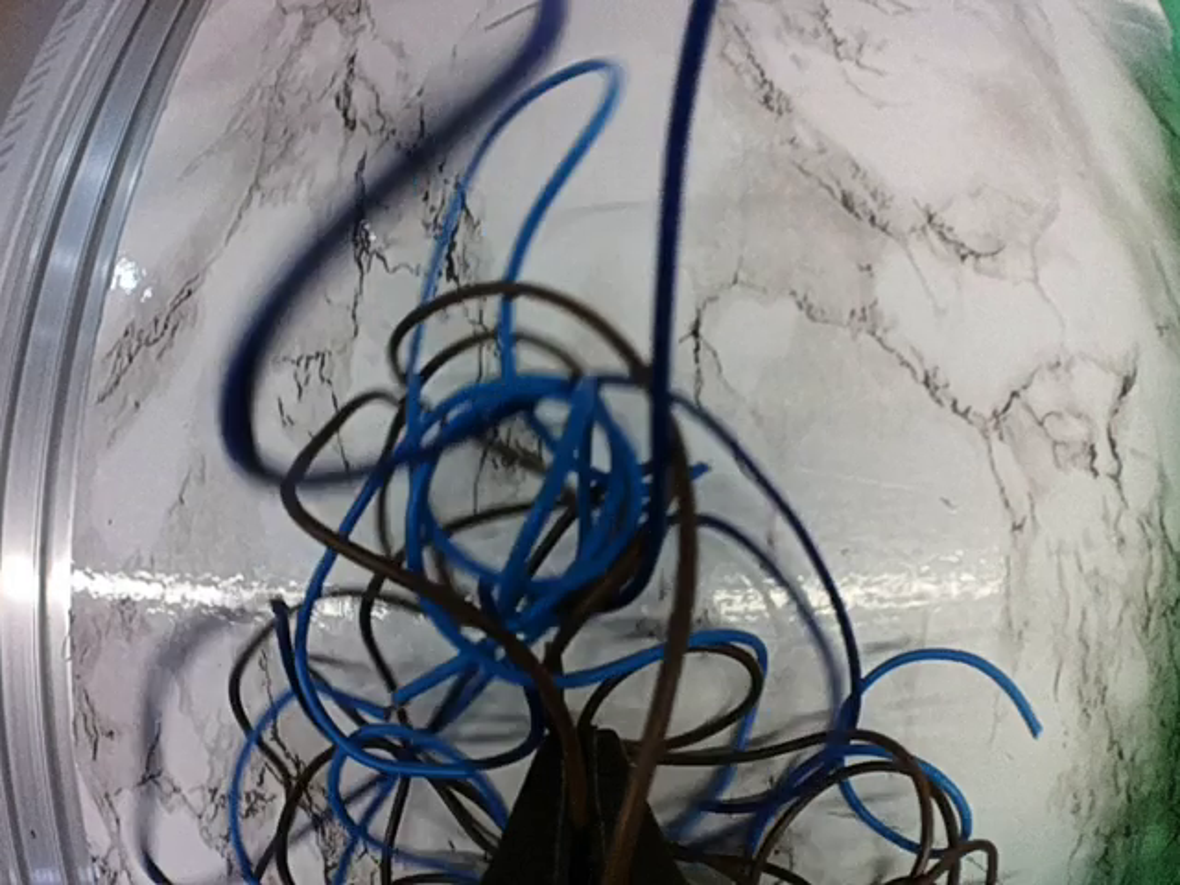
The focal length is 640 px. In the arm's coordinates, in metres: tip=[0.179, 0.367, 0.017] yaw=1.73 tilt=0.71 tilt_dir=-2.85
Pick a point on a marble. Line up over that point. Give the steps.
Marble: at (928, 318)
Going straight down, the gripper lands at: (586, 750)
Error right in the picture ≈ 0.069 m
Error up in the picture ≈ 0.075 m
Picture right, in the arm's axes = (cos(yaw), sin(yaw)) = (cos(1.73), sin(1.73)) = (-0.159, 0.987)
Picture up, in the arm's axes = (-sin(yaw), cos(yaw)) = (-0.987, -0.159)
Move = error right × picture right + error up × picture up = 0.069 × (-0.159, 0.987) + 0.075 × (-0.987, -0.159) = (-0.085, 0.056) m
Target = tip + move = (0.179, 0.367) + (-0.085, 0.056) = (0.094, 0.423) m
Length of the move = √((-0.085)² + 0.056²) = 0.102 m
Lined up before moving (within 0.02 m)? 0.102 ≥ 0.02, so no
